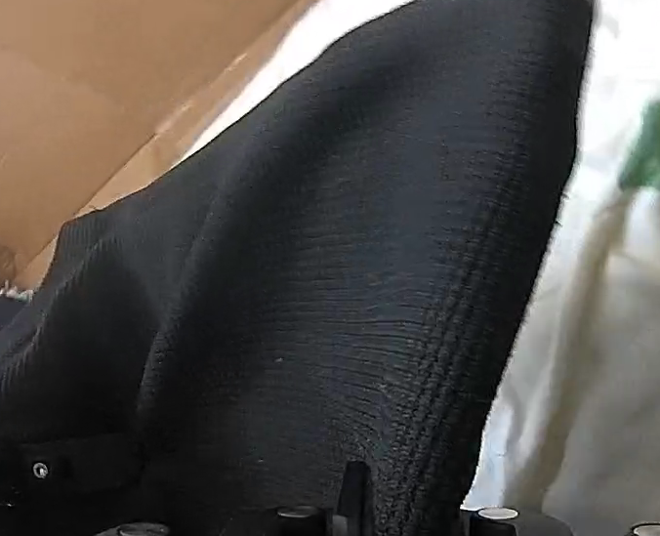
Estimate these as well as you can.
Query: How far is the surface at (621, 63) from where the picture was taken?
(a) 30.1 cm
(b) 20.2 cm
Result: (a)
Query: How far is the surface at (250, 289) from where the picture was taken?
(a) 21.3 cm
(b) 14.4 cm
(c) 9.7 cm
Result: (b)
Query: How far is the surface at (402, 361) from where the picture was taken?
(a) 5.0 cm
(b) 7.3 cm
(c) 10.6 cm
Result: (c)
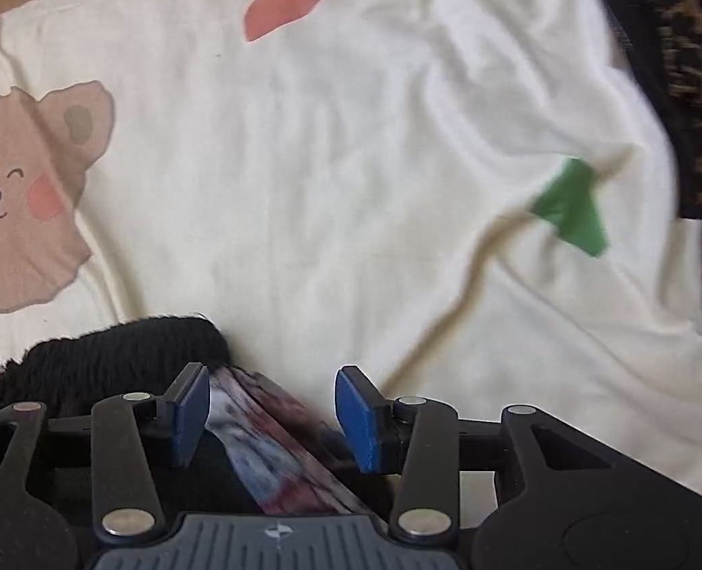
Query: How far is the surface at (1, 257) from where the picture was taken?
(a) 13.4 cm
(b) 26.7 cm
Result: (b)
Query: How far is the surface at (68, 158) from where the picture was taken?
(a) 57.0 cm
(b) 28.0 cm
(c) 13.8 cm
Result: (b)
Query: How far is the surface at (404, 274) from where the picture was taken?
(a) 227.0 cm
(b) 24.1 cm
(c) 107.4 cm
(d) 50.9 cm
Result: (b)
